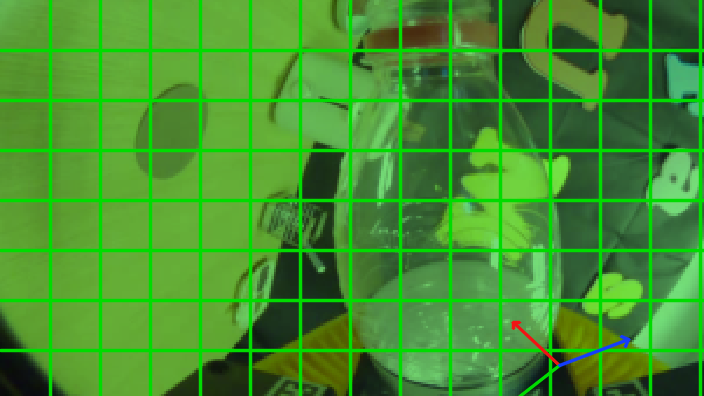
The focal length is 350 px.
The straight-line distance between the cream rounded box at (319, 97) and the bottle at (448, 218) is 16.6 inches.
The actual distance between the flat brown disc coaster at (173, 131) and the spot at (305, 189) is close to 20.8 inches.
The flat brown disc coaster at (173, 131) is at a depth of 13.0 inches.
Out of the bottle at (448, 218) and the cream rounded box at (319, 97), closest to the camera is the bottle.
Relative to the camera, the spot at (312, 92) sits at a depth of 18.2 inches.
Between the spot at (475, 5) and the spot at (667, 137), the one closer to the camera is the spot at (475, 5).
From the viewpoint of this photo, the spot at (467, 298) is 3.3 inches away.
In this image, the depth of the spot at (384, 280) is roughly 3.6 inches.
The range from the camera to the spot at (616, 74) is 27.5 inches.
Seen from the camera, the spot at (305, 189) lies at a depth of 33.5 inches.
